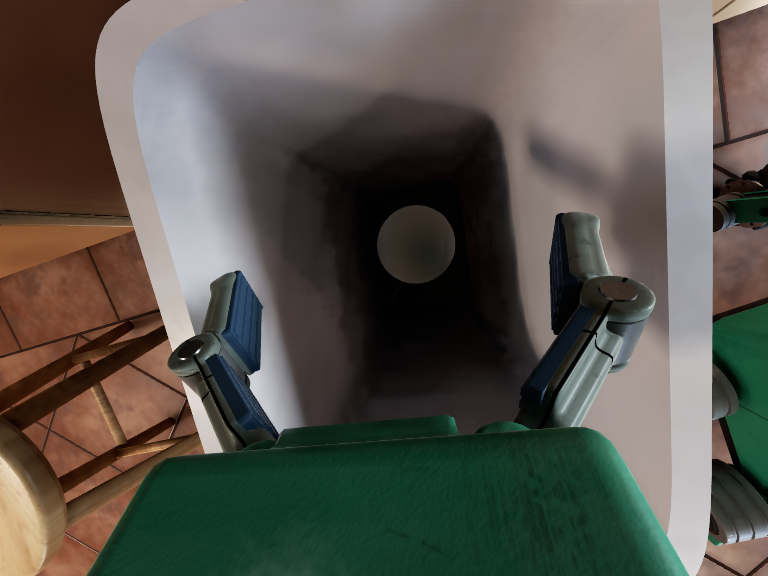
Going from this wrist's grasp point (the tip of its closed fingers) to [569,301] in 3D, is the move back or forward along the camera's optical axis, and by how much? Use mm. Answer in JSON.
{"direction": "back", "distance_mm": 42}

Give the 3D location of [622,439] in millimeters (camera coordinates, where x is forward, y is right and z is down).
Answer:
(180, 145, 92)

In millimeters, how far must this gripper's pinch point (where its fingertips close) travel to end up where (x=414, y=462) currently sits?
93

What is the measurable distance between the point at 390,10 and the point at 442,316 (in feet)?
1.87

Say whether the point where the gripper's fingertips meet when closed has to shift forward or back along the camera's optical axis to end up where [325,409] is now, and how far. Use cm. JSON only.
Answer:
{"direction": "forward", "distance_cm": 18.3}

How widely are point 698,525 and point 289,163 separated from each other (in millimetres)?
384

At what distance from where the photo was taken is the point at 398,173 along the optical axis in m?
0.52

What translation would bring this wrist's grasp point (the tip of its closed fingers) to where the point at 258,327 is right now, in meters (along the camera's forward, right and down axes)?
(-0.003, -0.055, 0.026)

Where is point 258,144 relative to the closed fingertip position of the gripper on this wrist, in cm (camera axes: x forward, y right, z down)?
(11.8, -10.6, -10.9)

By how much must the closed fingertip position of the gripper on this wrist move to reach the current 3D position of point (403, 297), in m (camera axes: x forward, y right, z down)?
(0.602, 0.045, 0.033)

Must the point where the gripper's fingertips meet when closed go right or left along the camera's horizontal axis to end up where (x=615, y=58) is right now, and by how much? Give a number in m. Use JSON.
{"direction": "right", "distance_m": 0.104}

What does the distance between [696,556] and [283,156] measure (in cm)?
39.1

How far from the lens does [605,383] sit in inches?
7.47

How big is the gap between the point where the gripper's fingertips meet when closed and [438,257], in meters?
0.38

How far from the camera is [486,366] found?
16.08 inches

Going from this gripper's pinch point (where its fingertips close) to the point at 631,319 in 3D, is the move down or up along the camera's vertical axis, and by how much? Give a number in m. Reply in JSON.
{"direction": "down", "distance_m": 0.017}

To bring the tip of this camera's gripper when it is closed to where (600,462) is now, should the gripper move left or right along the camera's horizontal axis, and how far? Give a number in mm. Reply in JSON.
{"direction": "right", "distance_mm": 23}

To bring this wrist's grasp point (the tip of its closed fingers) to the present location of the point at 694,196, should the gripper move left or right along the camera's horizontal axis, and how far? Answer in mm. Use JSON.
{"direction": "right", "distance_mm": 124}

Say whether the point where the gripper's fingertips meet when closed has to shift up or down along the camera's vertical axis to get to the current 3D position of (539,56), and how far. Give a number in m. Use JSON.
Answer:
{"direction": "up", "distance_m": 0.139}

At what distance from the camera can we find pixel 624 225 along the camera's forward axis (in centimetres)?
14.9
